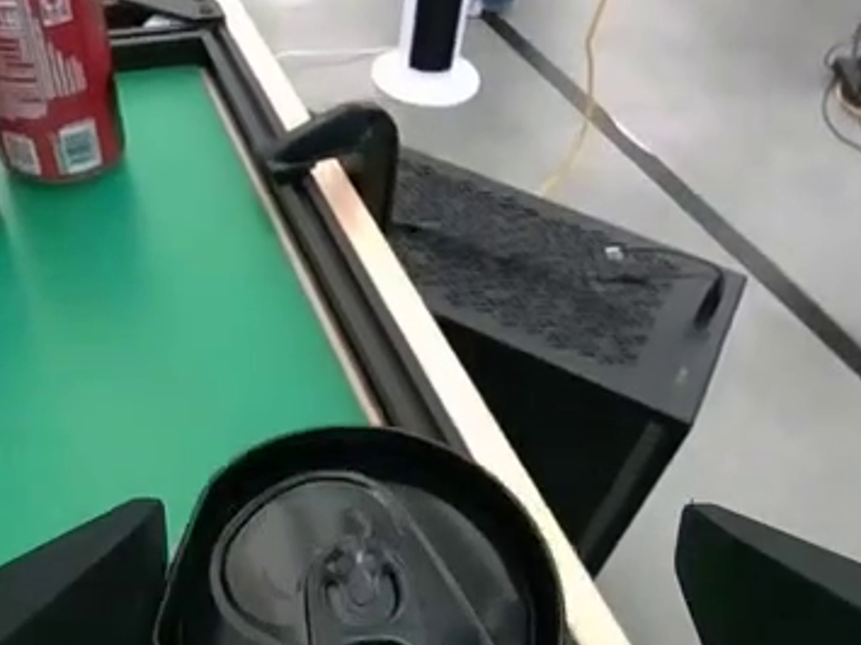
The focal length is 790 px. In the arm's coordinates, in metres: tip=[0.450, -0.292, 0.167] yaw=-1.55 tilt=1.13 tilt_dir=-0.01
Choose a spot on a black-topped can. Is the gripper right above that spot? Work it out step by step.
Black-topped can: pixel (362, 619)
Where the gripper would land: (424, 561)
Offset right in the picture ~ -0.009 m
Offset up in the picture ~ -0.009 m
Picture right, in the arm's axes = (cos(yaw), sin(yaw)) = (cos(-1.55), sin(-1.55)) = (0.021, -1.000)
Picture up, in the arm's axes = (-sin(yaw), cos(yaw)) = (1.000, 0.021)
Move = offset right * picture right + offset up * picture up = -0.009 * (0.021, -1.000) + (-0.009) * (1.000, 0.021) = (-0.009, 0.009) m
Target = tip + move = (0.450, -0.292) + (-0.009, 0.009) = (0.441, -0.283) m
Length of the move = sqrt((-0.009)**2 + 0.009**2) = 0.013 m
Lined up (within 0.02 m)? 0.013 < 0.02, so yes
